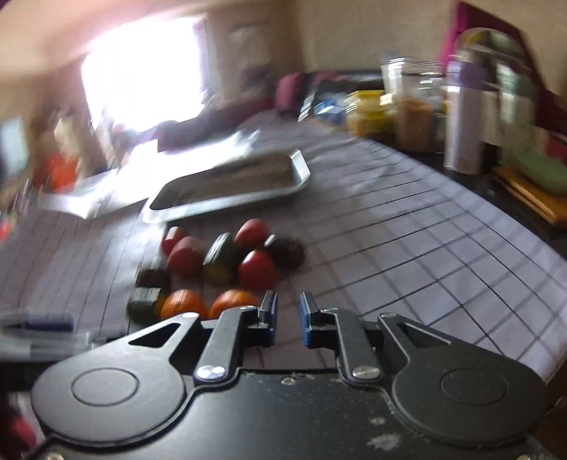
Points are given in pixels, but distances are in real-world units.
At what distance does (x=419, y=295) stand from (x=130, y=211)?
0.484 metres

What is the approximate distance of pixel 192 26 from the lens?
121.88 inches

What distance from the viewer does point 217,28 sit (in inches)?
117.27

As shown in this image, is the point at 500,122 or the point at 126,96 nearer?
the point at 500,122

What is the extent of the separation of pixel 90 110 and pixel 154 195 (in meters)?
4.369

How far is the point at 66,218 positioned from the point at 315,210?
0.544 metres

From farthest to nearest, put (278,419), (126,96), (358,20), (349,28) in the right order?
(126,96), (349,28), (358,20), (278,419)

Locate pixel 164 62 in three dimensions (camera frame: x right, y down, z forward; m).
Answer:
(-2.082, -2.833, 3.340)

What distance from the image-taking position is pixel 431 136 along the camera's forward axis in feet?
1.463

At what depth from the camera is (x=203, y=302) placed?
226mm

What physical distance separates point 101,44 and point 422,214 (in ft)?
15.543

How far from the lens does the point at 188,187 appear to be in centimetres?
45.2

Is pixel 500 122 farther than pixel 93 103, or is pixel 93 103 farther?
pixel 93 103

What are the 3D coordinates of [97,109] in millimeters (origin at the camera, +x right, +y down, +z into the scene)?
(-3163, -2031, 3115)

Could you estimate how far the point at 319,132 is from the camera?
0.607 meters

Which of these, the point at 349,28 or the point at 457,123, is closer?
the point at 457,123

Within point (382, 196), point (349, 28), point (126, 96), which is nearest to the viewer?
point (382, 196)

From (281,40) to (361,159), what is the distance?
13.305 ft

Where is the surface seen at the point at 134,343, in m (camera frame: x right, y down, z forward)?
(-0.048, 0.034, 0.066)

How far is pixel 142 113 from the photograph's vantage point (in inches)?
145.29

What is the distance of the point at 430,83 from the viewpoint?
0.375m

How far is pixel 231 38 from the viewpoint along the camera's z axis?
316.9 cm

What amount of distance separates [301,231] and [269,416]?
0.253m
